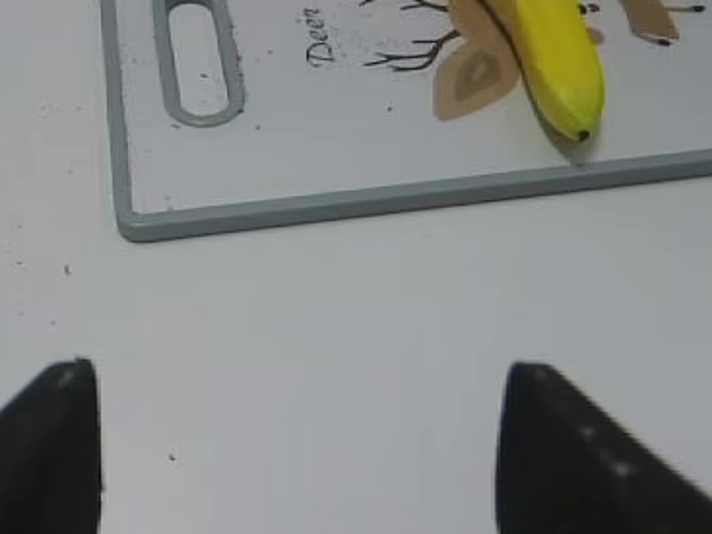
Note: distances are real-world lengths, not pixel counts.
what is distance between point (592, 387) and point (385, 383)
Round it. approx 0.08 metres
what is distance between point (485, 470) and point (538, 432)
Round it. approx 0.27 metres
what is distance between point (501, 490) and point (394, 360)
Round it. approx 0.27 metres
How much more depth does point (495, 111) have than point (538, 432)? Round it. Around 0.36 metres deeper.
